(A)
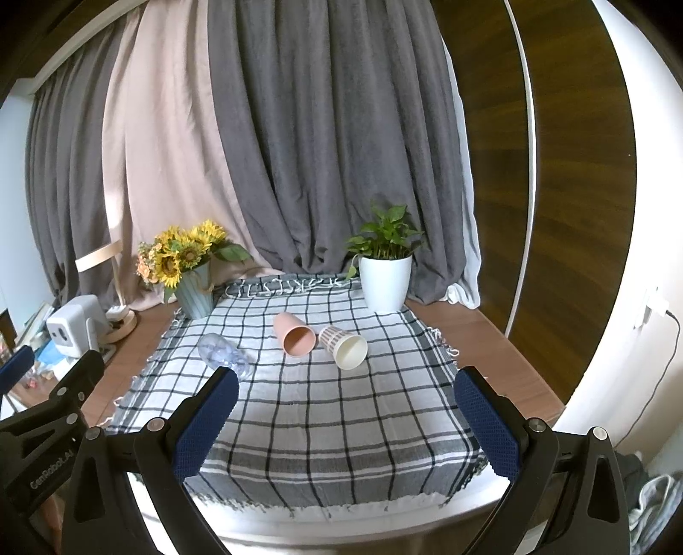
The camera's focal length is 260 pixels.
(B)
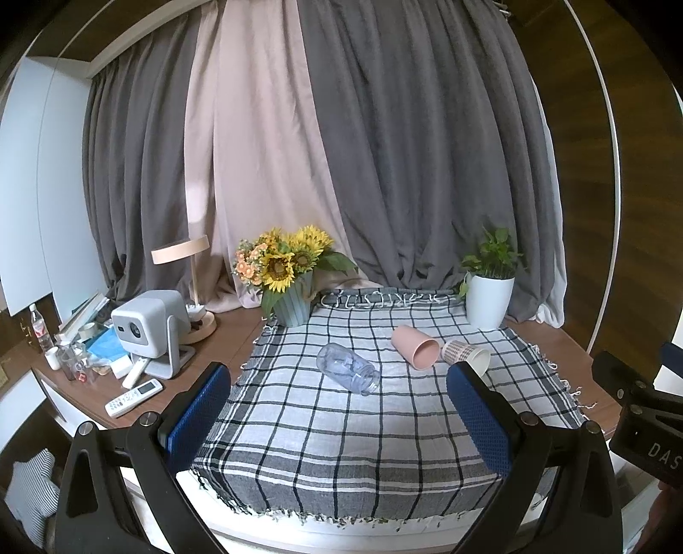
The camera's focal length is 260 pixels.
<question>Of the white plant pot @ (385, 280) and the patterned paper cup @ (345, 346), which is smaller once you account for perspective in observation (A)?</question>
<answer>patterned paper cup</answer>
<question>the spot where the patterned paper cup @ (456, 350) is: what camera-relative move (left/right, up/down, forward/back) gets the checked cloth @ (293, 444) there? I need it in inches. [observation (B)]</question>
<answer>12.6 right, 4.9 up and 5.2 forward</answer>
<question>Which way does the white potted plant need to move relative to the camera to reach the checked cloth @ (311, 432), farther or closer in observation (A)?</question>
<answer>closer</answer>
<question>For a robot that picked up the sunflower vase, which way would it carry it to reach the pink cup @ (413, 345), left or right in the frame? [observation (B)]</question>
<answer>right</answer>
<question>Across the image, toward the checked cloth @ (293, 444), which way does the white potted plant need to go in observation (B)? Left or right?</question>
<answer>left</answer>
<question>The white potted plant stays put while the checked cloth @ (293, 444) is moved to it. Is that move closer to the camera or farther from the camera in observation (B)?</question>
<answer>farther</answer>
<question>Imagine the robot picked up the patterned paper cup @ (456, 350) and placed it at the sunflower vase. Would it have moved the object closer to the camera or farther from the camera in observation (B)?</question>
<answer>farther</answer>
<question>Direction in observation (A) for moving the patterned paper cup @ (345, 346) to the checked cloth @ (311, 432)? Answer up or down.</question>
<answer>down</answer>
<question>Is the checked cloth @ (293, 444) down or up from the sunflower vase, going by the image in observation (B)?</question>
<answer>down</answer>
